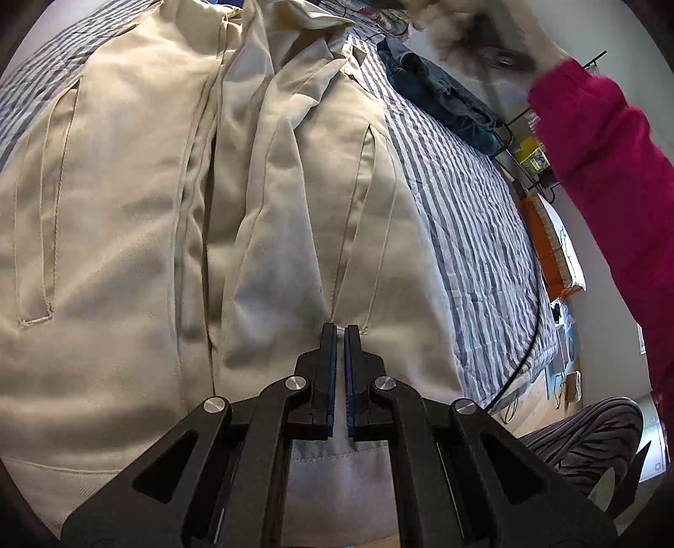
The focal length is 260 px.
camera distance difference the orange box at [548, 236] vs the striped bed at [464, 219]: 99.9 cm.
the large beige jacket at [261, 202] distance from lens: 11.9 cm.
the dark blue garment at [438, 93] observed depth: 36.8 cm.
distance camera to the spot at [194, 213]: 10.7 cm.
